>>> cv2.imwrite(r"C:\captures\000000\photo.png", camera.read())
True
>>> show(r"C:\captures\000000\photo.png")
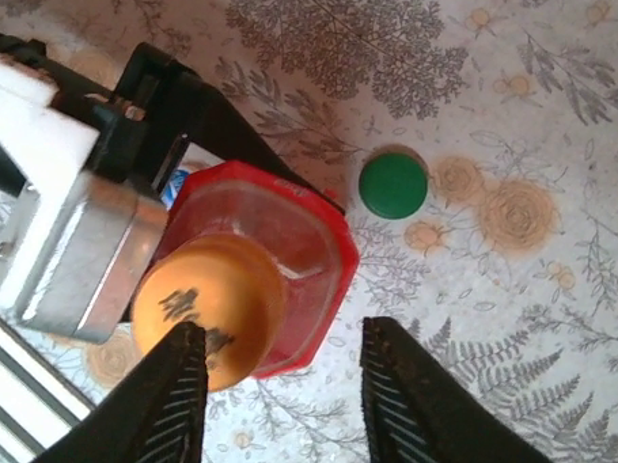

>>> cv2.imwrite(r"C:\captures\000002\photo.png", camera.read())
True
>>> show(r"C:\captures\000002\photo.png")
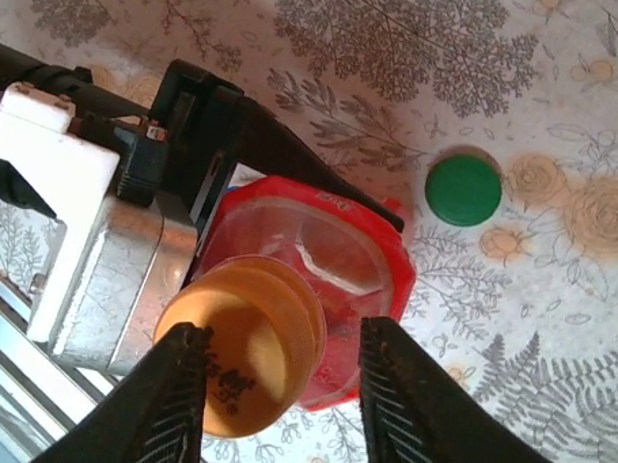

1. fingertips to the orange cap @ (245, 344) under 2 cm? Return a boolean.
true
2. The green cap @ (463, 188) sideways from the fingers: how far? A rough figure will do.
10 cm to the right
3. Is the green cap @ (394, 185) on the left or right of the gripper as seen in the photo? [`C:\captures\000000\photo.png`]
right
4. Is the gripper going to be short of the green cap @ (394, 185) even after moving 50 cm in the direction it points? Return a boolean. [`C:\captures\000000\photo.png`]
false
